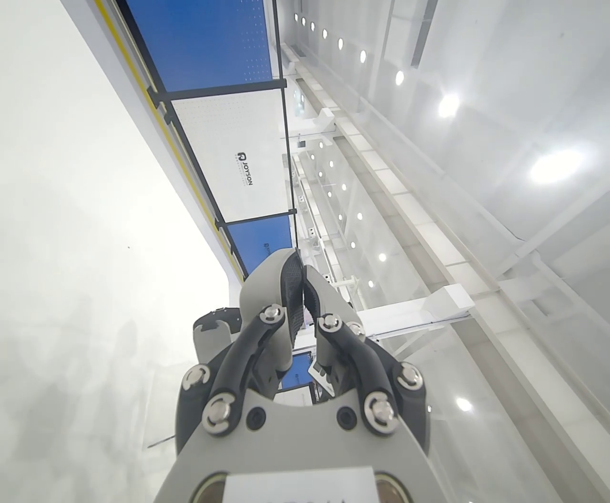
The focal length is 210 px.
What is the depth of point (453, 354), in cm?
403.3
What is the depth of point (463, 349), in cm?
385.9
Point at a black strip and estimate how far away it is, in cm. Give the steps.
Pixel: (278, 83)
Endpoints: (157, 98), (286, 82)
Size in pixels = √((286 - 157)² + (98 - 82)²) = 130 px
Real size ≈ 109.2 cm
Distance = focal length · real size / size in pixels = 210 · 109.2 / 130 = 176.4 cm
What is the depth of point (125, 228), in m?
0.30
